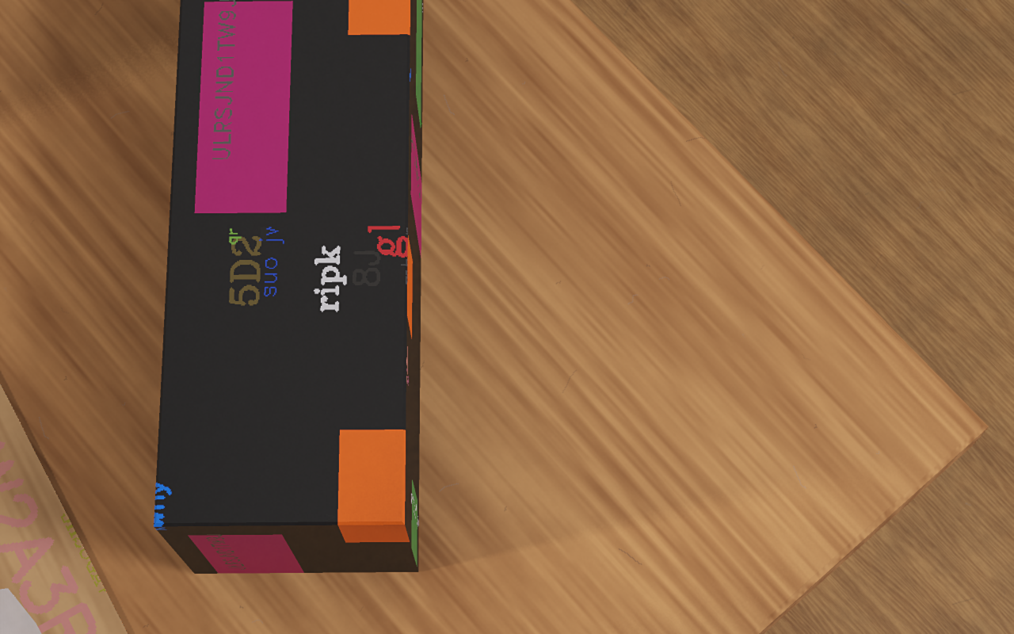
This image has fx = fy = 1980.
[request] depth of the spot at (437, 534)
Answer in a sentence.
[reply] The spot at (437, 534) lies at roughly 62.1 centimeters from the camera.
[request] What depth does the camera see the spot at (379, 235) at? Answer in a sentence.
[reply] From the look of it, the spot at (379, 235) is 57.6 centimeters from the camera.
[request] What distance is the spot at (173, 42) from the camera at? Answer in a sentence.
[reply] Seen from the camera, the spot at (173, 42) lies at a depth of 67.5 centimeters.
